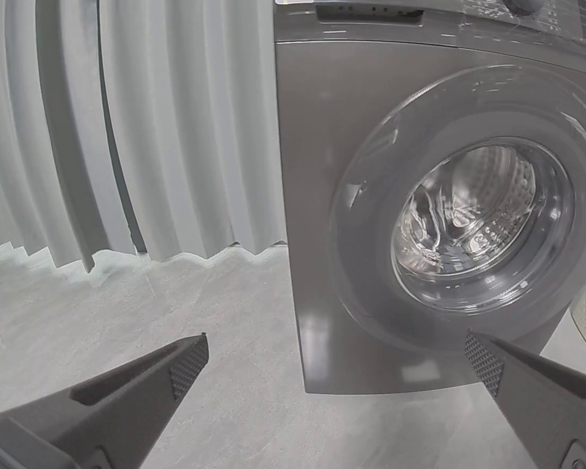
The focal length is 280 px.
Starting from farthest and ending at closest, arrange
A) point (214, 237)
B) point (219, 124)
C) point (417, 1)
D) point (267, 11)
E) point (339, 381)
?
point (214, 237) → point (219, 124) → point (267, 11) → point (339, 381) → point (417, 1)

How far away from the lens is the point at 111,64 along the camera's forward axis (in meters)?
0.732

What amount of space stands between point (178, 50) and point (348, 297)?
0.895 metres

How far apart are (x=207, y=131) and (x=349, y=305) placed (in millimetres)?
802

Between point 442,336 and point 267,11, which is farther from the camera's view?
point 267,11

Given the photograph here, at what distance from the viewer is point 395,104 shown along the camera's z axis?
279 mm

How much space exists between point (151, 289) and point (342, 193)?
0.938m

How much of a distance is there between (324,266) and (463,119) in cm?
27.0

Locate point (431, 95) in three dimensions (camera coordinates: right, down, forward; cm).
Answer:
(14.2, -14.3, 24.0)

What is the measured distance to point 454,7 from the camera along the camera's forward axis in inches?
7.97

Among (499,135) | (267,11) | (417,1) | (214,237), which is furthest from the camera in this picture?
(214,237)

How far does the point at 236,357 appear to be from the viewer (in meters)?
0.739

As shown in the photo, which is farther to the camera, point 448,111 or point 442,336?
point 442,336

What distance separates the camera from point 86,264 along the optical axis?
0.975m

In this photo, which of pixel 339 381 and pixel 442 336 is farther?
pixel 339 381

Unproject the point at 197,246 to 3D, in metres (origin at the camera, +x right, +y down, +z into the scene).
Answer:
(-0.385, 0.053, 1.106)

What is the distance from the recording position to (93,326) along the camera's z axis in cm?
83.1

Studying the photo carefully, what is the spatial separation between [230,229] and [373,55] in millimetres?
971

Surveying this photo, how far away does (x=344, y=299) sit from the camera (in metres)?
0.398

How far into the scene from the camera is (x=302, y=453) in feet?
1.668

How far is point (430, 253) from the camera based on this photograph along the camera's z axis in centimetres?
44.0

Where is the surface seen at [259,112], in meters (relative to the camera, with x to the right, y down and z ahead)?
(-0.119, -0.395, 0.855)

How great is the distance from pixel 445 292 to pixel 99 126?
1.145 metres
